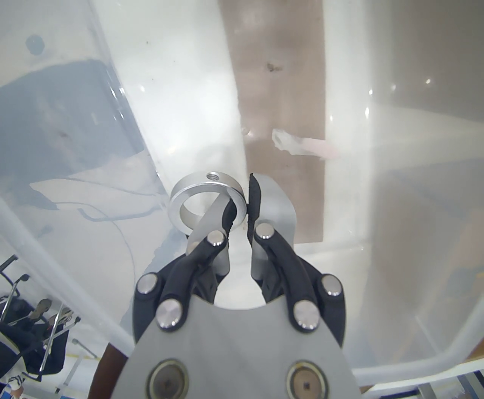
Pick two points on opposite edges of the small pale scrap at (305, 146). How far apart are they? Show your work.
Real size ≈ 5.0 cm
Opposite edges: (272, 138), (336, 154)
Size in pixels = √((336 - 272)² + (154 - 138)²) = 66 px
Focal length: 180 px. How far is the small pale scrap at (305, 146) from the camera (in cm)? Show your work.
Distance = focal length × real size / size in pixels = 180 × 5.0 / 66 = 13.6 cm
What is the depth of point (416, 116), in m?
0.12
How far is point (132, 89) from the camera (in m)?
0.13
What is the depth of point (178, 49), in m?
0.11
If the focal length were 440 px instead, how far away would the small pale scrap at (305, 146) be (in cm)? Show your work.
Distance = focal length × real size / size in pixels = 440 × 5.0 / 66 = 33.3 cm
